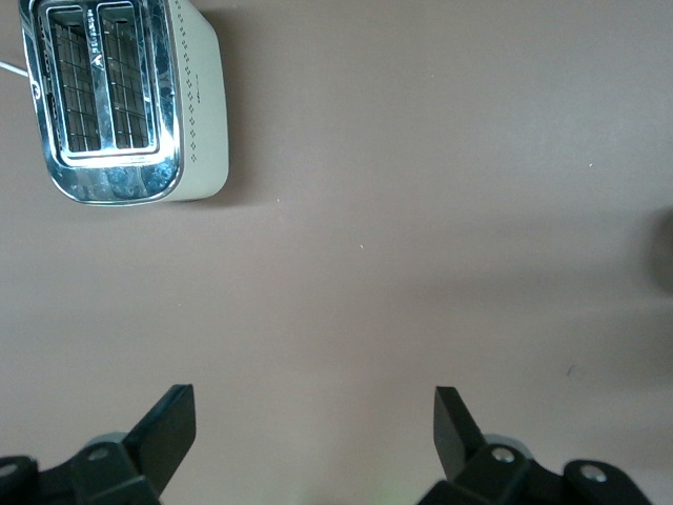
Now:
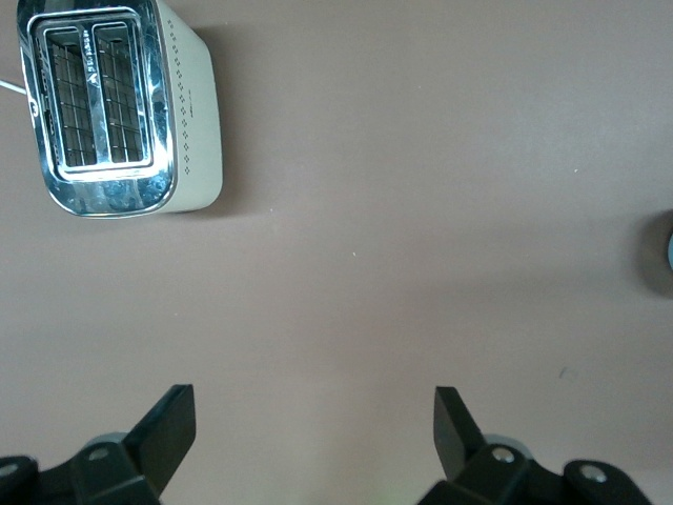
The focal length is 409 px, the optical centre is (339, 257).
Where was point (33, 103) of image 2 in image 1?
[35, 85]
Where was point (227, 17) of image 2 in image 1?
out of view
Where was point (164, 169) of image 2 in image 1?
[170, 157]
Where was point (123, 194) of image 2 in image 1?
[128, 181]
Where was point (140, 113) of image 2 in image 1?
[146, 97]
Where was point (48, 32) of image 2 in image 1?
[51, 10]
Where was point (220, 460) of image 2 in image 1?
[222, 451]
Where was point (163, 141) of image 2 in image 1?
[169, 127]
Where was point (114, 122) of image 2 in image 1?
[118, 107]
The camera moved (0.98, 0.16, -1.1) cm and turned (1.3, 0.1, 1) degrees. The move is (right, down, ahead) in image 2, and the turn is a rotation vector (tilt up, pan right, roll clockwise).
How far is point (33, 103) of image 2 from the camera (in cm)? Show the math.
In image 1: (35, 85)
Lens distortion: small
With the camera's turn undone = (35, 85) rotated by (-1.3, -0.1, -1) degrees = (34, 101)
Shift in y = 101 - 103 = -2 px, too small to triangulate
Depth ~ 44.4 cm
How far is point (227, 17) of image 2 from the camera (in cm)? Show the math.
In image 1: out of view, so can't triangulate
Depth ~ 57.1 cm
